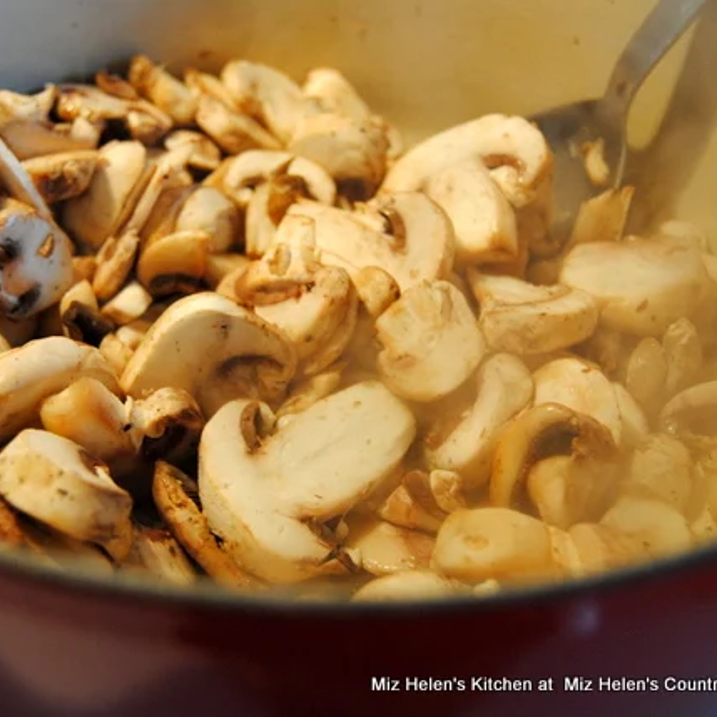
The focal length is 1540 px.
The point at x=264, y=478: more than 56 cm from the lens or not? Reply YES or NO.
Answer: NO.
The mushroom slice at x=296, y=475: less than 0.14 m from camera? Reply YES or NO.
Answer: NO.
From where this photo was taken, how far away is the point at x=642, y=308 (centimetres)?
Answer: Approx. 32.6 cm.
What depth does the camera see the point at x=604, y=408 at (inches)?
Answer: Approx. 12.0 in.
